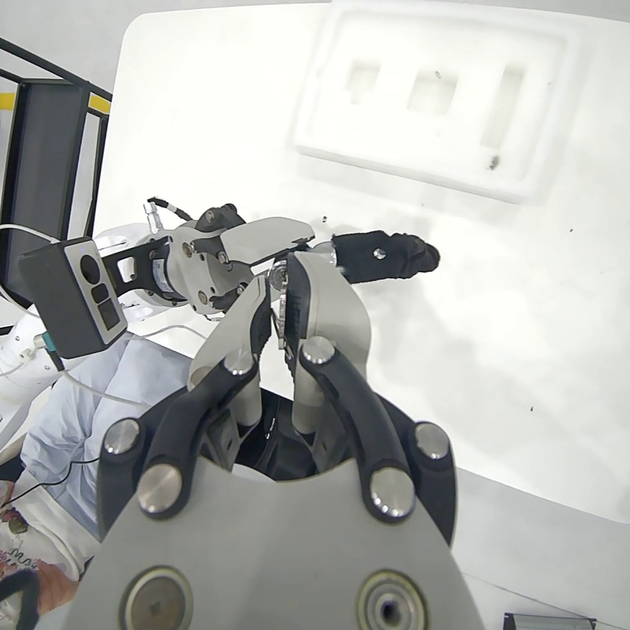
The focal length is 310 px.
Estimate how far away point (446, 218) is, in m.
0.405
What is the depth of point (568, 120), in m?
0.345
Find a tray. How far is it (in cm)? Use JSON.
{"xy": [402, 155], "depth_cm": 38.8}
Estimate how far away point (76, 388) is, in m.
0.764
